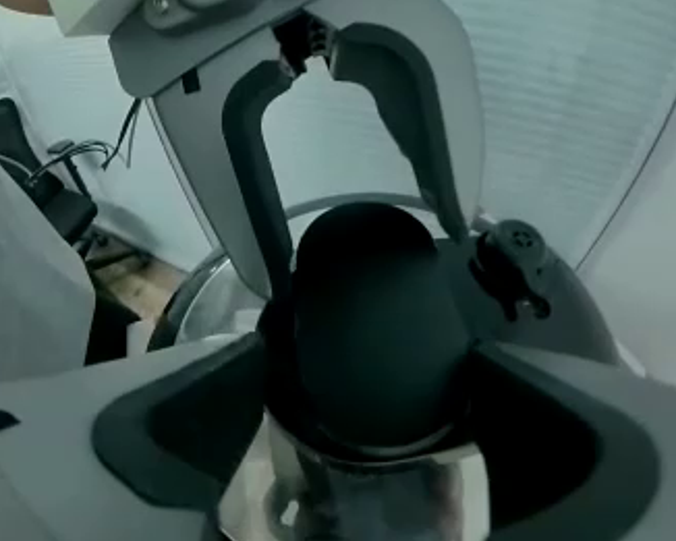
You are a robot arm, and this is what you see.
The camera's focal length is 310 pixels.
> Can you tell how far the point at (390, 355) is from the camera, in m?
about 0.084 m
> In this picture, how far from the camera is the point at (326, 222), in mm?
about 104 mm
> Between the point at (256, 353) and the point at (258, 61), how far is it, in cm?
about 8.9 cm
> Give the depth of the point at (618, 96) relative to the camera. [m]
about 0.295 m
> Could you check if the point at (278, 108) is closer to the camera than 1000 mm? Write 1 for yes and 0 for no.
1
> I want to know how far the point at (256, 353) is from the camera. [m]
about 0.090 m
